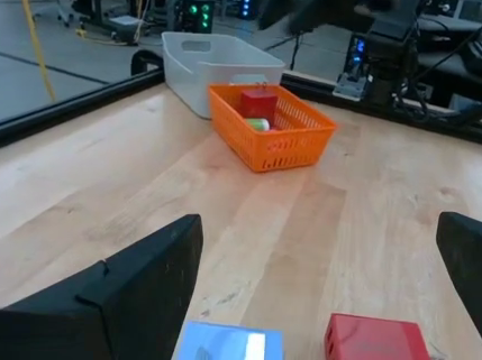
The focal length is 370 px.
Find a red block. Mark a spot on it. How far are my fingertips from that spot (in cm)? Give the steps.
Where the fingertips would meet: at (318, 225), depth ≈ 11.0 cm
Red block: at (361, 338), depth ≈ 21.1 cm
Forward = object depth - fingertip depth = 21.1 - 11.0 = 10.1 cm
Right of the fingertips ≈ 3.4 cm
Down from the fingertips ≈ 8.4 cm
Total distance = sqrt(forward^2 + right^2 + down^2) = sqrt(10.1^2 + 3.4^2 + 8.4^2) = 13.6 cm
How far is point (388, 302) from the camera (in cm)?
27.3
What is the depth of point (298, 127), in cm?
48.1
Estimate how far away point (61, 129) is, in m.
0.423
